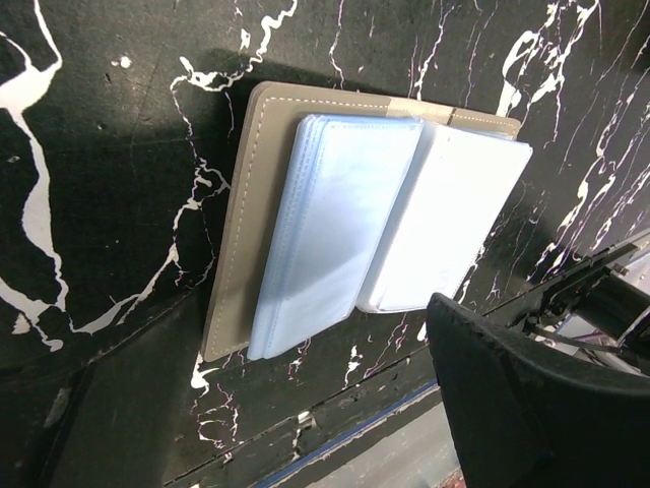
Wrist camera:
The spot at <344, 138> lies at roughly 11.7 cm from the camera.
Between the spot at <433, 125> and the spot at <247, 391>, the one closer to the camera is the spot at <433, 125>.
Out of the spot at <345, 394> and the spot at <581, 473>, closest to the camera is the spot at <581, 473>.
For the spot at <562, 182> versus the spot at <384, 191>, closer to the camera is the spot at <384, 191>.
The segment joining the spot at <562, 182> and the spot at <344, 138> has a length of 23.0 cm.
